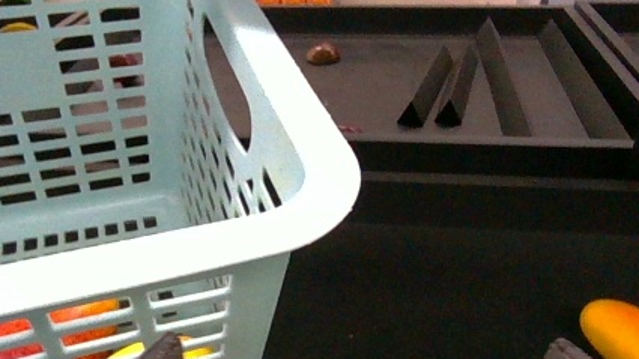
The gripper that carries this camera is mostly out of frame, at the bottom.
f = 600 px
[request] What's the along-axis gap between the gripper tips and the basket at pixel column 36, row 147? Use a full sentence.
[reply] Along the gripper's pointing direction, the basket at pixel column 36, row 147 lies ahead of the fingertips by 297 mm.
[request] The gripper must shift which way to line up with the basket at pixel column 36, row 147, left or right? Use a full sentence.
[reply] To center on the basket at pixel column 36, row 147, the arm must translate left.
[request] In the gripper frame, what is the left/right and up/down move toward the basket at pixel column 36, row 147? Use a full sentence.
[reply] Move the gripper 195 mm to the left and 87 mm down.
